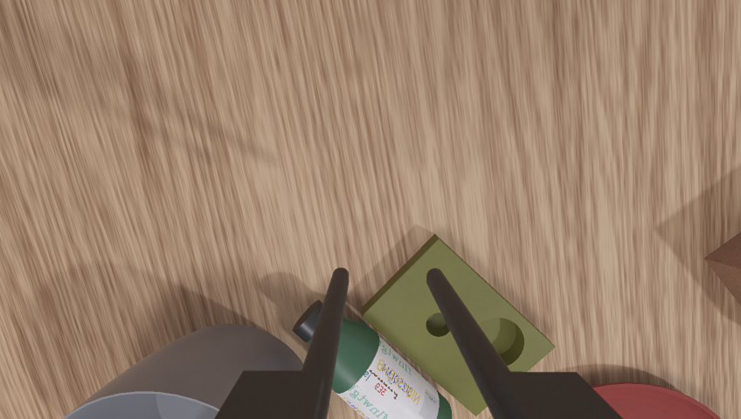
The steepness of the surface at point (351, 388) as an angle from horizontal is 6 deg.
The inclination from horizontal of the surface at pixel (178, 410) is 0 deg.
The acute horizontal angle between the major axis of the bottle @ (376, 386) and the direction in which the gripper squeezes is 44 deg.
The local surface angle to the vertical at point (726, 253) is 0 deg.
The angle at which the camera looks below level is 81 deg.
